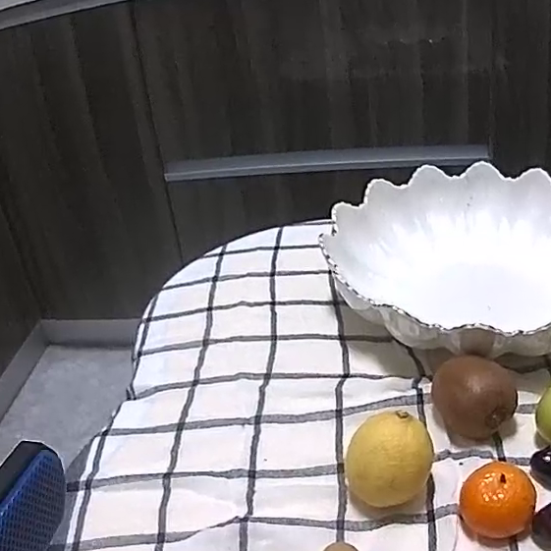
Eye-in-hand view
Suppose someone exchanges the positions of the kiwi and the lemon; where would the kiwi sit relative to the lemon in the photo, right or left?
Answer: Left.
Swiping on a touchscreen showing this image from the kiwi straight over to the lemon, would the swipe go left or right?
Answer: Left.
